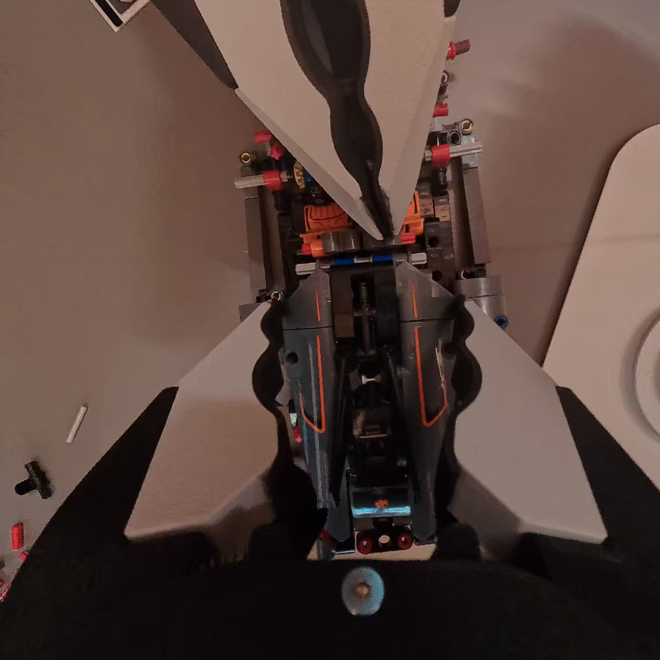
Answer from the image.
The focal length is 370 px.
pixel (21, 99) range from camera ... 0.230 meters
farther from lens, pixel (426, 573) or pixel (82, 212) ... pixel (82, 212)
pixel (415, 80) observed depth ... 0.096 meters
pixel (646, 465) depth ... 0.178 meters
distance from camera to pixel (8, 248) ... 0.238 meters
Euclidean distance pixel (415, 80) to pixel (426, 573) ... 0.110 meters
